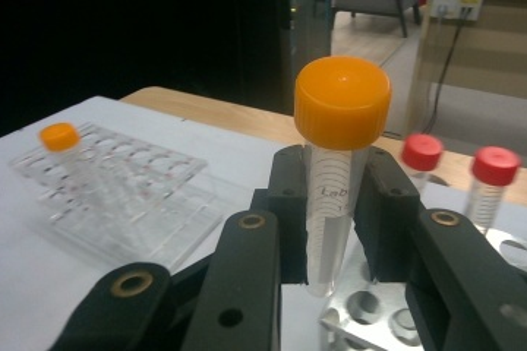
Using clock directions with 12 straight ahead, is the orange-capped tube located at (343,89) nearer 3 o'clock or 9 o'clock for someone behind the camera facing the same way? 3 o'clock
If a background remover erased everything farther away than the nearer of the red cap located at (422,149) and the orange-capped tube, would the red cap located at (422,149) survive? no
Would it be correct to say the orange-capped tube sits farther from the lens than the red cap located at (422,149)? no
